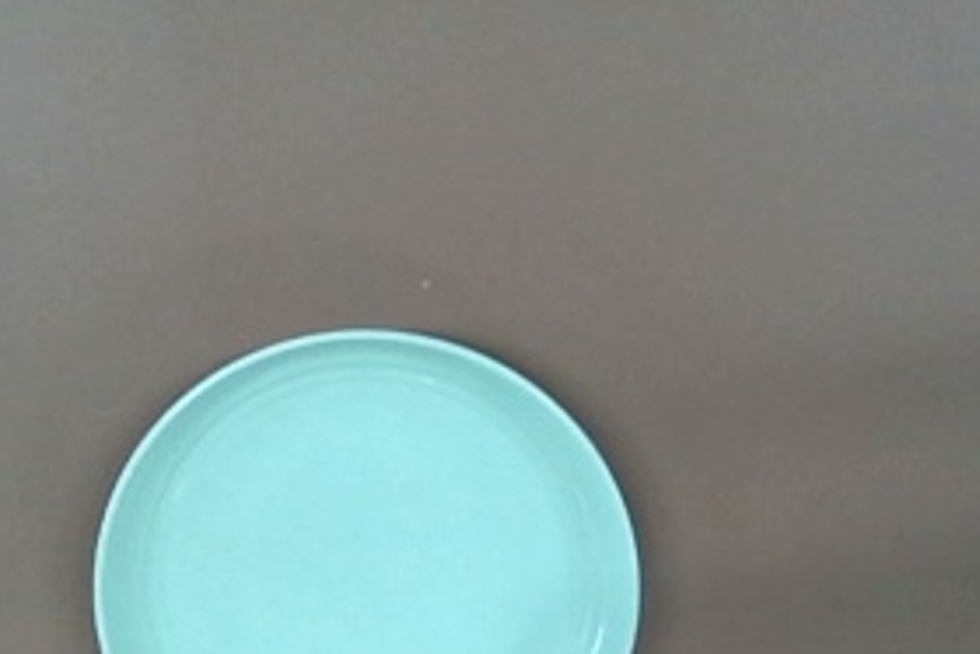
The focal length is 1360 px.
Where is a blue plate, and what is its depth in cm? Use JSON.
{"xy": [369, 561], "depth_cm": 51.1}
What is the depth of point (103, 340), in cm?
49.3
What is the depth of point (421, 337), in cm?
46.8
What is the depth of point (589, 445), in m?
0.478
